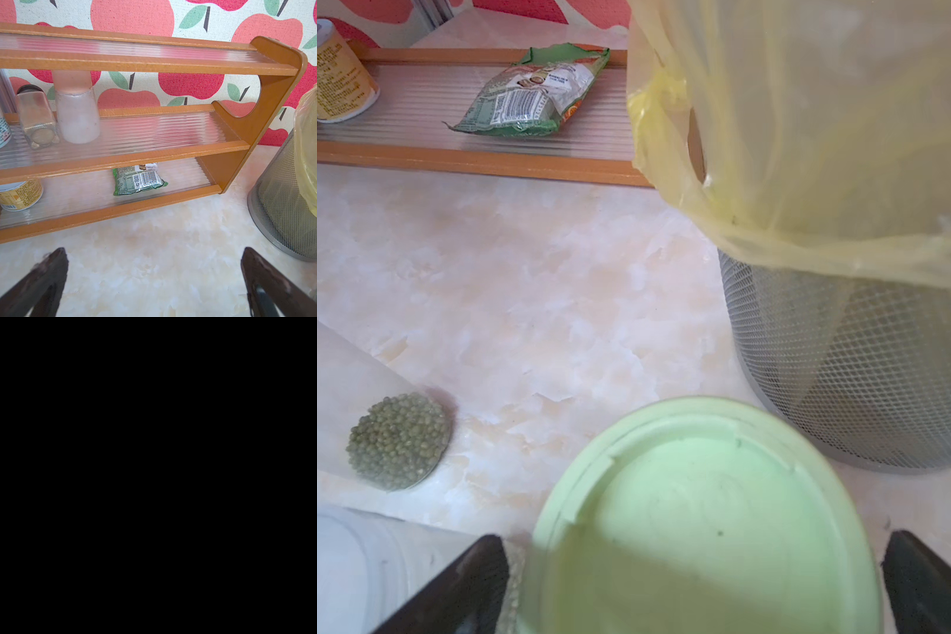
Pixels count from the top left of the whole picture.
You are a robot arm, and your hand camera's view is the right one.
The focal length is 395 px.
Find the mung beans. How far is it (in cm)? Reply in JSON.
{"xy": [397, 440], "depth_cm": 22.3}
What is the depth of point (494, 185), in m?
0.378
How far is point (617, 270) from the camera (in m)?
0.312
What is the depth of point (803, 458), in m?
0.092
